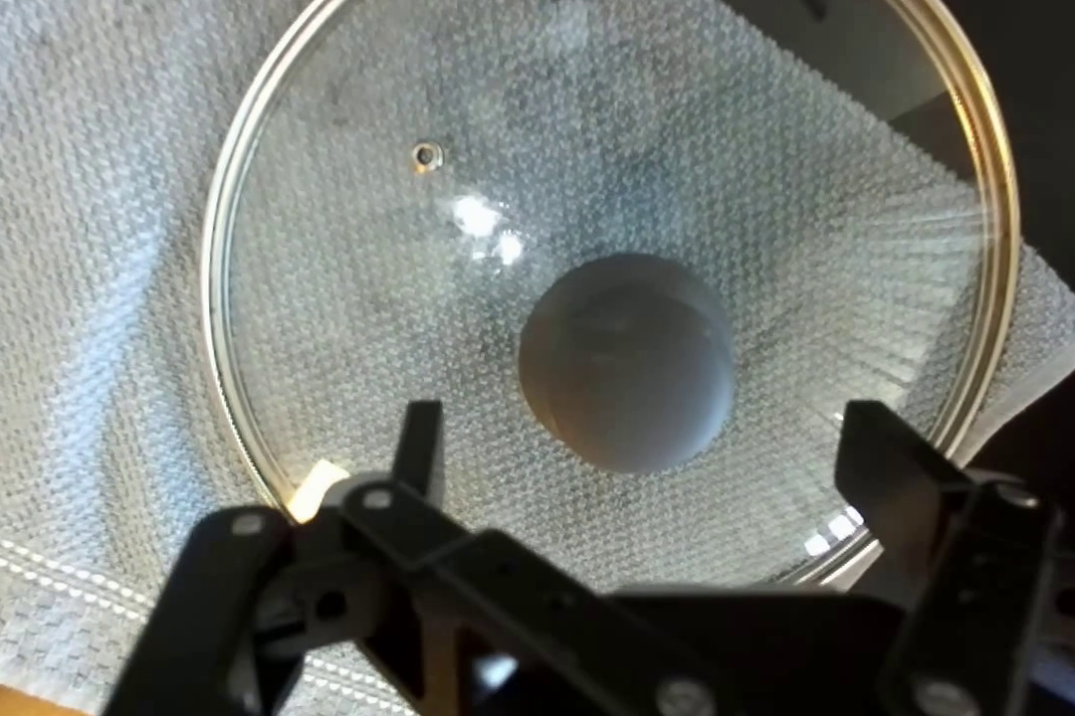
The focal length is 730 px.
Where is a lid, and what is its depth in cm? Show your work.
Pixel: (484, 145)
Edge pixels: (203, 293), (1011, 293)
Span in the image = 1011 − 203 = 808 px
Real span ≈ 26.9 cm
Depth = focal length × real span / span in the image = 730 × 26.9 / 808 = 24.3 cm
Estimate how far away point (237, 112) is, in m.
0.225
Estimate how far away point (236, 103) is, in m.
0.224
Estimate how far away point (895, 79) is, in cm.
22.7
